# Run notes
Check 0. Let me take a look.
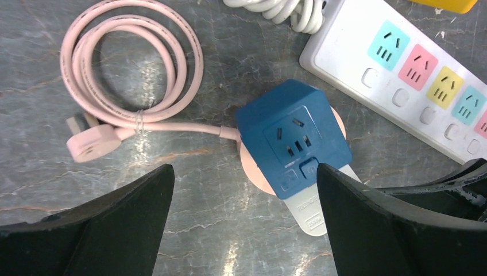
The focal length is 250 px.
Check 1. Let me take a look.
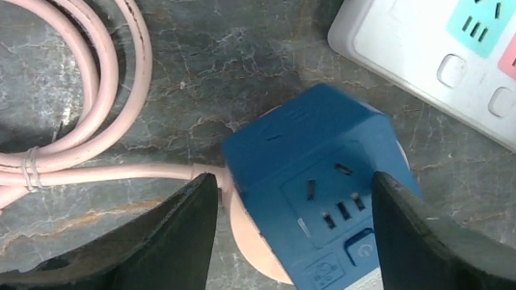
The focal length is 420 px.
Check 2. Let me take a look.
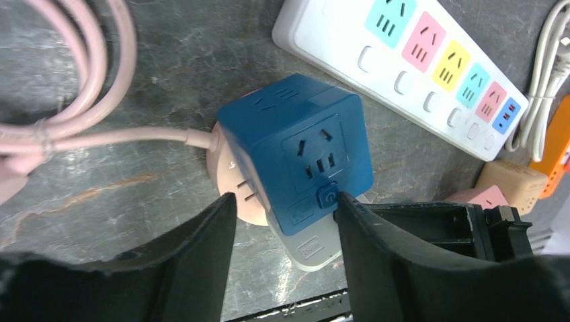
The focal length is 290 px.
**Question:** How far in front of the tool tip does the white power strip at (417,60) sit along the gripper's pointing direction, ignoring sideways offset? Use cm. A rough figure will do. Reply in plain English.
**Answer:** 12 cm more.

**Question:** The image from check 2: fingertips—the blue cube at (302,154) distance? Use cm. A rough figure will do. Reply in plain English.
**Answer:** roughly 3 cm

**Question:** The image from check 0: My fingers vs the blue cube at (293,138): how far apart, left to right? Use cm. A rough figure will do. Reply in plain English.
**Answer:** That's 3 cm right.

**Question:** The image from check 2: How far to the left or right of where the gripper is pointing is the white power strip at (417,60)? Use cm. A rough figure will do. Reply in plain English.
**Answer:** Just about 10 cm right.

